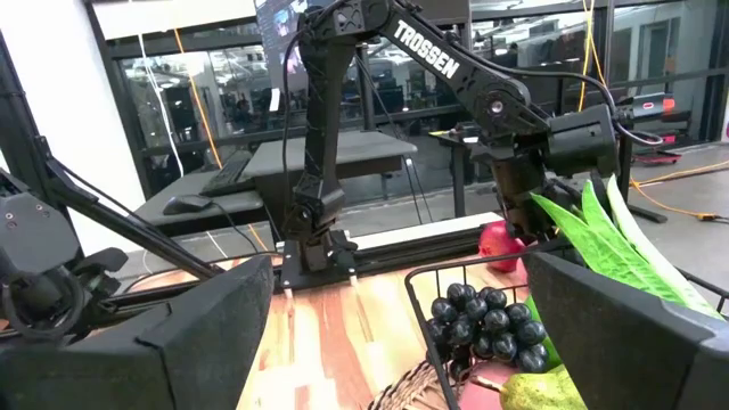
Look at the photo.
If the robot was trying to centre the basket at (555, 245), did its aim overshoot to the right?
No.
Which sideways direction, left or right, would not bring the gripper nearer to the dark fruit at (444, 312) as the camera sees it?
Left.
